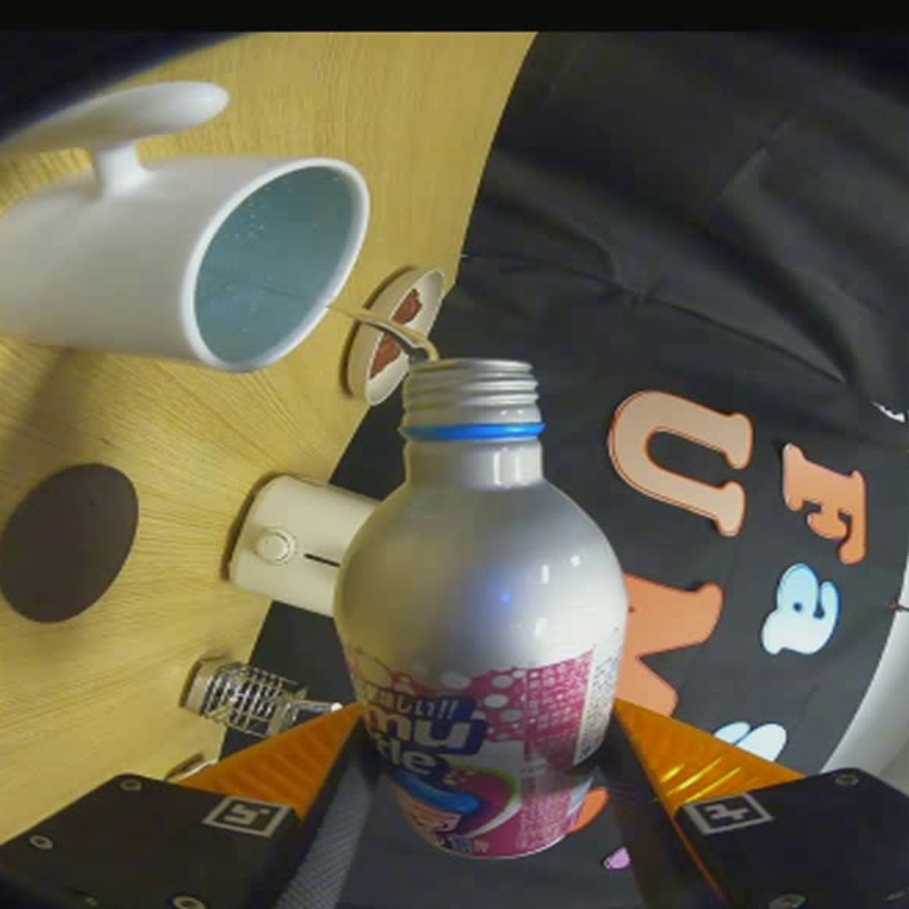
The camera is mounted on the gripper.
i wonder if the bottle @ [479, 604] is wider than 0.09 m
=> no
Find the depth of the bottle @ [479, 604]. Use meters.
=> roughly 0.092 m
